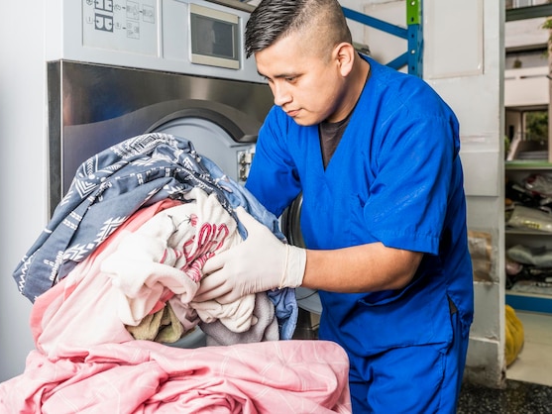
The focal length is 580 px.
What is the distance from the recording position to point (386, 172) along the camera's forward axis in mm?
1150

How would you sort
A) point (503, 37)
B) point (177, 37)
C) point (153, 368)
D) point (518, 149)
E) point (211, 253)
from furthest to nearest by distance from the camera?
1. point (518, 149)
2. point (503, 37)
3. point (177, 37)
4. point (211, 253)
5. point (153, 368)

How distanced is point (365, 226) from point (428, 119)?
260 millimetres

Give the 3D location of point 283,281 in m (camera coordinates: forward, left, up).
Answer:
(1.05, -0.01, -0.13)

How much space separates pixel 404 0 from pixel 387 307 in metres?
1.99

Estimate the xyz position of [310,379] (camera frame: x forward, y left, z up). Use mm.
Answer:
(914, -54, -270)

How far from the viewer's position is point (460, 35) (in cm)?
268

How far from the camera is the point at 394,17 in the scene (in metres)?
2.89

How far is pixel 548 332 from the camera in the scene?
3.55 metres

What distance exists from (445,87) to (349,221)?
168 centimetres

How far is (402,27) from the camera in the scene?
2.85 metres

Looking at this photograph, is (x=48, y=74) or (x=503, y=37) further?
(x=503, y=37)

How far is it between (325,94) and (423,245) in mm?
357

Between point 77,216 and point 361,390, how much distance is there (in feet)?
2.76

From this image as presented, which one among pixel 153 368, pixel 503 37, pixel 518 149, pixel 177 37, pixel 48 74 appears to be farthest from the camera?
pixel 518 149

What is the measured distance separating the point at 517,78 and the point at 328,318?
14114mm

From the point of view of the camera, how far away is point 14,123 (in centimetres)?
131

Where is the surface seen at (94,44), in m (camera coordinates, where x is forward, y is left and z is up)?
(1.25, 0.39, 0.35)

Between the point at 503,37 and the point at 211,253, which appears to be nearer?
the point at 211,253

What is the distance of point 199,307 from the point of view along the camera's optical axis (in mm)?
998

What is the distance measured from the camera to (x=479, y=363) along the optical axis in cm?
280

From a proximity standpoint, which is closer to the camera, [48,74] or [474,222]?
[48,74]

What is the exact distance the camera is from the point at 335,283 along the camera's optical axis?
109 cm
